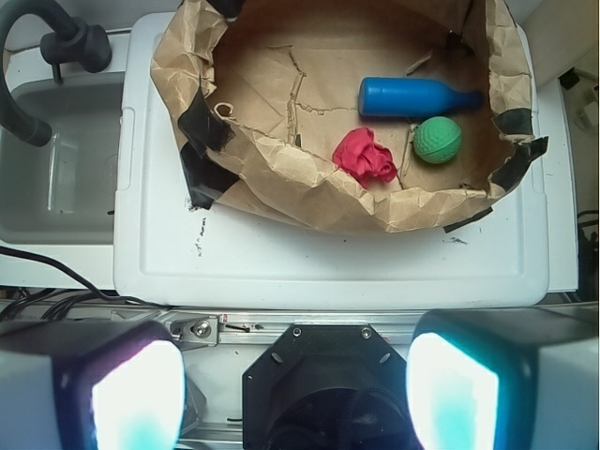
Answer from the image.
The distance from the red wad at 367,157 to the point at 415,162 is 55 millimeters.
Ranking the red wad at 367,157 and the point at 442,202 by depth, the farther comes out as the red wad at 367,157.
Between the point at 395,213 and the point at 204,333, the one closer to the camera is the point at 395,213.
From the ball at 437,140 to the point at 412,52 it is 108 millimeters.
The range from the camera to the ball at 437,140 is 254 millimeters.
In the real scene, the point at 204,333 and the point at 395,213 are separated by 198 millimeters, point to point.
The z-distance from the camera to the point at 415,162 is 280 millimeters.
